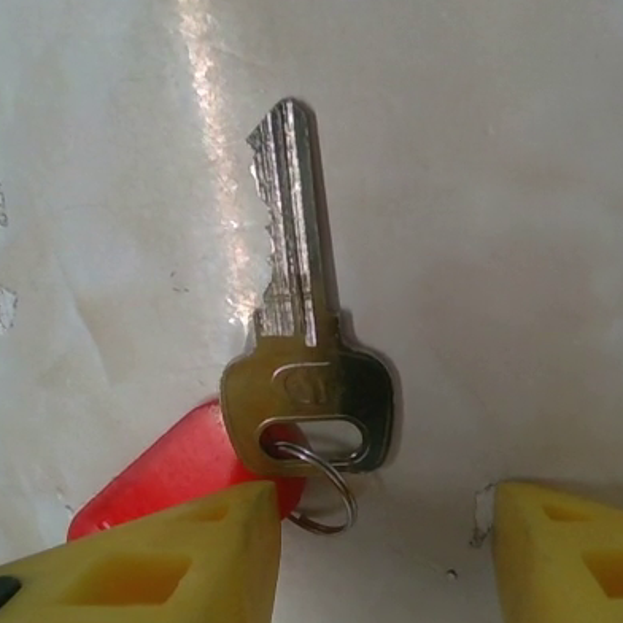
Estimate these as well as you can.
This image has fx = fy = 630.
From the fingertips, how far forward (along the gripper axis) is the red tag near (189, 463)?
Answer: 0.2 in
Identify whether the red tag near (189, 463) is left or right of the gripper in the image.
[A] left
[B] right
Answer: [A]
